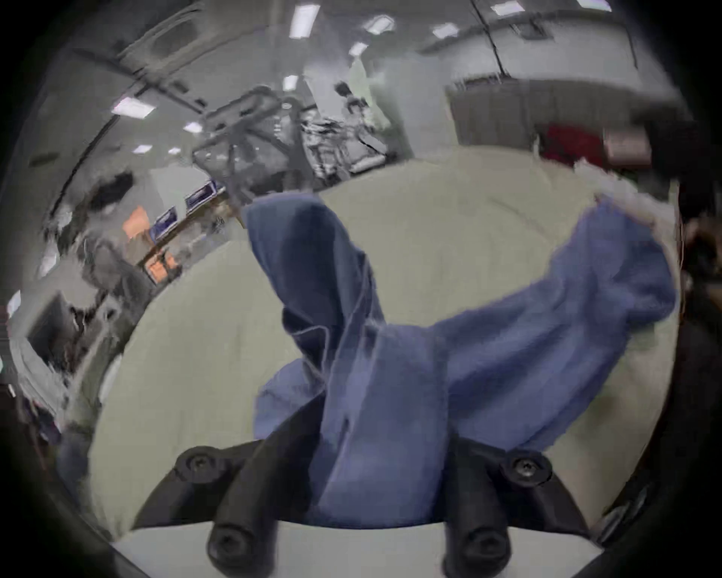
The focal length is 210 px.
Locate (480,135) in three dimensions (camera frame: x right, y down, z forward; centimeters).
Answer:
(60.4, -78.3, 79.0)

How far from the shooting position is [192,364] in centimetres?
26.8

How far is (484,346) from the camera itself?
0.14 metres

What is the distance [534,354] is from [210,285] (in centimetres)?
68.5

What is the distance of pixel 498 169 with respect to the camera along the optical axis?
49.0 cm

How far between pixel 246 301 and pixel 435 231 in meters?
0.35

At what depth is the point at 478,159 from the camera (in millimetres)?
619

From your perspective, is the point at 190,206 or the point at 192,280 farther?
the point at 190,206

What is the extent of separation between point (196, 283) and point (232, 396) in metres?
0.59

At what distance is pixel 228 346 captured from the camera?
0.27 metres

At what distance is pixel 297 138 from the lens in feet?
2.50

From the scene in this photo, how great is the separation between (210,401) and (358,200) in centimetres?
58.4

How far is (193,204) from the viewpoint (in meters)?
1.42

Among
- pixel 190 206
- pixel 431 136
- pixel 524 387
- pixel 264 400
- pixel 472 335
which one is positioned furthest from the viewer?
pixel 431 136

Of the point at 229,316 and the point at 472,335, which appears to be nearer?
the point at 472,335

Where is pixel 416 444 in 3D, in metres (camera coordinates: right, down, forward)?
(0.019, 0.054, 0.060)

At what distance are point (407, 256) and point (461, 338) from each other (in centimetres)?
17.1

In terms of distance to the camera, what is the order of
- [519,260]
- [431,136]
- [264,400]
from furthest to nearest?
[431,136] → [519,260] → [264,400]

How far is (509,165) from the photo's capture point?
50.2 cm

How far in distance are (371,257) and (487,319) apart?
0.676 ft

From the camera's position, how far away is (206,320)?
35.8 cm

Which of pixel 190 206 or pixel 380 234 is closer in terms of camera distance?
pixel 380 234

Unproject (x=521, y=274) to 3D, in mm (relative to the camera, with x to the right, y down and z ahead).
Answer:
(181, -17, 200)
